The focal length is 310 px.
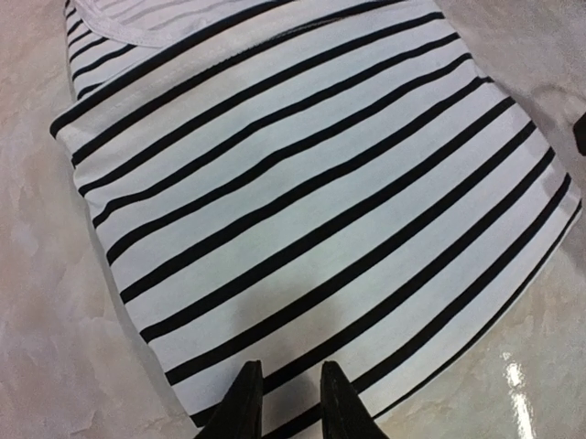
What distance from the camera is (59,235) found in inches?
5.09

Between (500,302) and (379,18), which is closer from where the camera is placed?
(500,302)

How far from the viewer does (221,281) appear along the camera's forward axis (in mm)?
110

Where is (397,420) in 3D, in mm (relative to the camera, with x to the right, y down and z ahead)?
(50, 96, 118)

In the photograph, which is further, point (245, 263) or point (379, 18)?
point (379, 18)

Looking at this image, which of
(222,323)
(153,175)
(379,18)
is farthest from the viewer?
(379,18)

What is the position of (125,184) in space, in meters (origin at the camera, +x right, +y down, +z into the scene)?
(-0.072, -0.013, 0.123)

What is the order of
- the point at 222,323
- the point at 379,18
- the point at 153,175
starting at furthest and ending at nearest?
the point at 379,18
the point at 153,175
the point at 222,323

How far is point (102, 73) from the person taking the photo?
145 millimetres

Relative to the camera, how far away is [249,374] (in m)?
0.081

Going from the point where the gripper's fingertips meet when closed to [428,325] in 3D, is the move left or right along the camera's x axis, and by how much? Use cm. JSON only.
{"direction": "right", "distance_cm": 5.3}

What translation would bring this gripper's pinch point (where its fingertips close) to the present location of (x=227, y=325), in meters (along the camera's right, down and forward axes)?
(-0.023, -0.013, 0.013)

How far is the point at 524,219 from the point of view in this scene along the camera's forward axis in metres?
0.122

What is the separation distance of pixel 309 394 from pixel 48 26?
30.1 centimetres

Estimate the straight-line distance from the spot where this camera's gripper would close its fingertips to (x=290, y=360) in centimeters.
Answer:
0.9

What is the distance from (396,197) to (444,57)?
0.102 meters

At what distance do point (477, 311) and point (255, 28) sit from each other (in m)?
0.169

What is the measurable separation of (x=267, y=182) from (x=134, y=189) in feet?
0.192

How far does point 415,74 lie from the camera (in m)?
0.146

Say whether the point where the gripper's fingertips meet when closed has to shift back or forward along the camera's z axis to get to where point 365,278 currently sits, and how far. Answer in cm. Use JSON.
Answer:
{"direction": "forward", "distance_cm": 2.0}

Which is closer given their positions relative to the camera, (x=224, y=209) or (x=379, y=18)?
(x=224, y=209)

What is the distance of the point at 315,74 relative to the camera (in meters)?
0.142

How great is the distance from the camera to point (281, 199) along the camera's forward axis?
0.402 ft

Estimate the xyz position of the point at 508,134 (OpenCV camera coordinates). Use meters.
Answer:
(0.120, -0.044, 0.139)

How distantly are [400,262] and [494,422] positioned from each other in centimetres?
11.7

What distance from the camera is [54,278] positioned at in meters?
0.124
